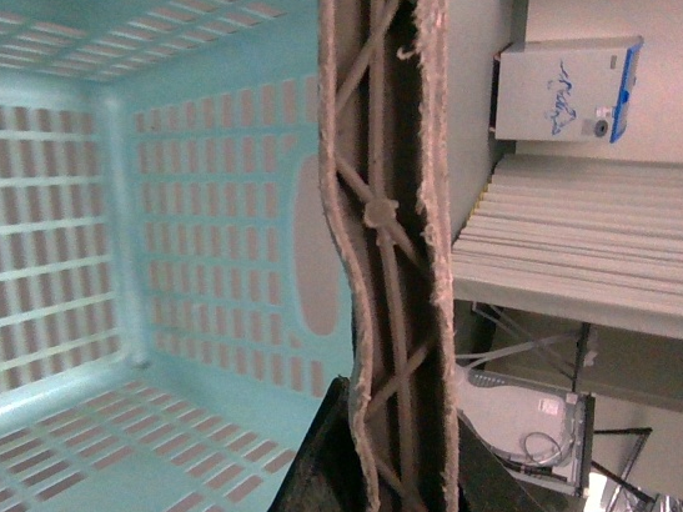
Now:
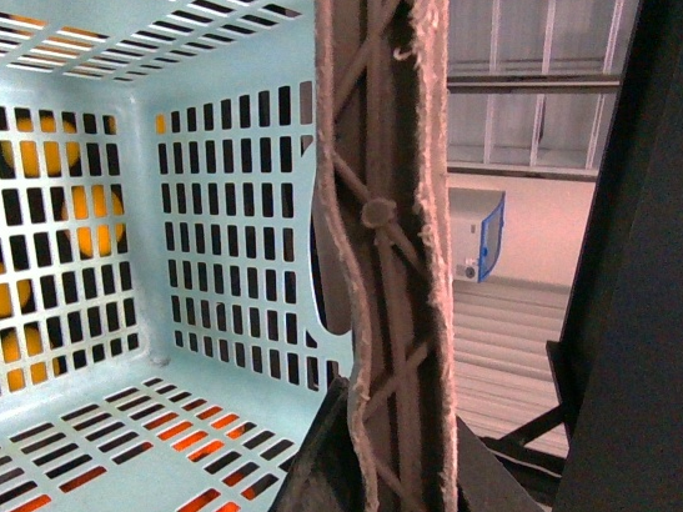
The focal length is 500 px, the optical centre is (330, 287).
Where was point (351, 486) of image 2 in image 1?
on the gripper
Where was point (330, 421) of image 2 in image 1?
on the gripper
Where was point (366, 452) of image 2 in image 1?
on the gripper
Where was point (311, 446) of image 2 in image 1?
on the gripper
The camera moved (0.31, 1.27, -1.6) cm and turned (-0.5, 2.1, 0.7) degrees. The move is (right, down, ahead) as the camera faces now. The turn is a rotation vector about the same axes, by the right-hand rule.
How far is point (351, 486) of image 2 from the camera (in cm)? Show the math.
In image 1: it moves with the camera, so can't triangulate
Estimated depth ≈ 7.0 cm
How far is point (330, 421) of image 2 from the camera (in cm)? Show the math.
In image 1: it moves with the camera, so can't triangulate
Estimated depth ≈ 8.3 cm
